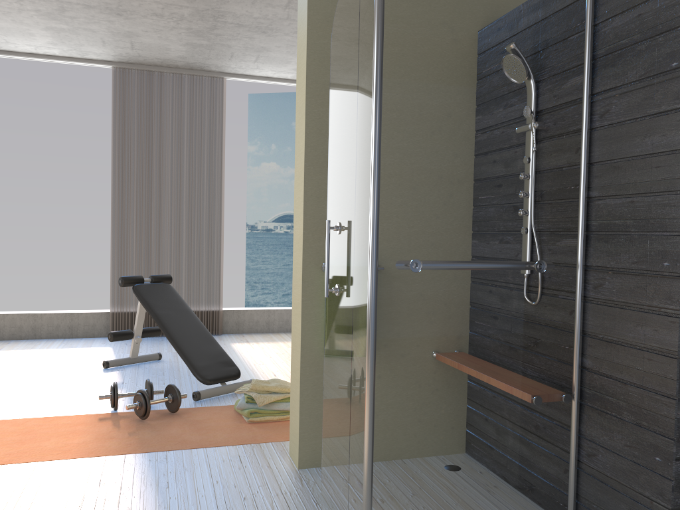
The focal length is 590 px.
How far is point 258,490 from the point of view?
2.54 metres

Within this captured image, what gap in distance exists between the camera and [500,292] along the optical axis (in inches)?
81.9

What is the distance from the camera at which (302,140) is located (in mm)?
2757

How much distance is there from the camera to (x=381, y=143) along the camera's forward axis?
193 centimetres

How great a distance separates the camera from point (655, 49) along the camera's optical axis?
6.20 ft

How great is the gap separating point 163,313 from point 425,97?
3.04m

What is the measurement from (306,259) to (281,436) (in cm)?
108

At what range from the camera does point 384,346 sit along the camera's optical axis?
1958mm

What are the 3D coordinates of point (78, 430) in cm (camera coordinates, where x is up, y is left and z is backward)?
(-96, 143, -323)

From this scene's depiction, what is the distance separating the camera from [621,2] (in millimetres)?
2035

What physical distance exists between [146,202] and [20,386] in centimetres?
241

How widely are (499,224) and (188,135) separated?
15.4 ft

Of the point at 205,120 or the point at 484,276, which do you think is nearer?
the point at 484,276

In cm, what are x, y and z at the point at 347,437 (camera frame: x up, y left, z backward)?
(-66, -3, -215)

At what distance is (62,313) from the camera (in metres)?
5.89

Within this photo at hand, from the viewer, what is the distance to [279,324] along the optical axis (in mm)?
6554

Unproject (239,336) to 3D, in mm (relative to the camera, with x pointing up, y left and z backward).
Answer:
(-866, 1071, -6269)

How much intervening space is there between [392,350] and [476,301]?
1.14ft

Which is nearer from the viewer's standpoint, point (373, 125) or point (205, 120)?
point (373, 125)

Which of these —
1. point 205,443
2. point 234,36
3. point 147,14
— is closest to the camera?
point 205,443

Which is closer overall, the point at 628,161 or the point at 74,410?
the point at 628,161

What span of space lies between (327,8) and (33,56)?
4.15 meters

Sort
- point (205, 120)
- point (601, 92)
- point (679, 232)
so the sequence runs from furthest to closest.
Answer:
point (205, 120) > point (601, 92) > point (679, 232)
